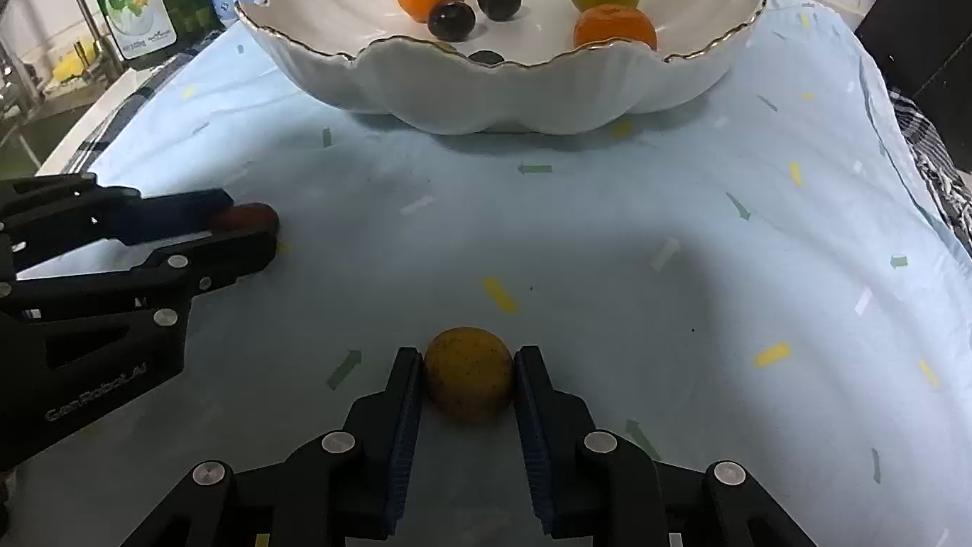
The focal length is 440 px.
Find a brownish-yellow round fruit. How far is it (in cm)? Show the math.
Position in the image: (467, 362)
Endpoints: (468, 327), (468, 422)
Apparent size = 422 - 327 = 95 px
True size ≈ 2.6 cm
Distance from the camera = focal length * true size / apparent size = 440 * 2.6 / 95 = 12.0 cm
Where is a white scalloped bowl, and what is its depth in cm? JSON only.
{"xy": [333, 25], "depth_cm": 24.5}
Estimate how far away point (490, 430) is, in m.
0.12
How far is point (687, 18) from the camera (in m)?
0.21
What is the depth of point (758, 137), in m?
0.19
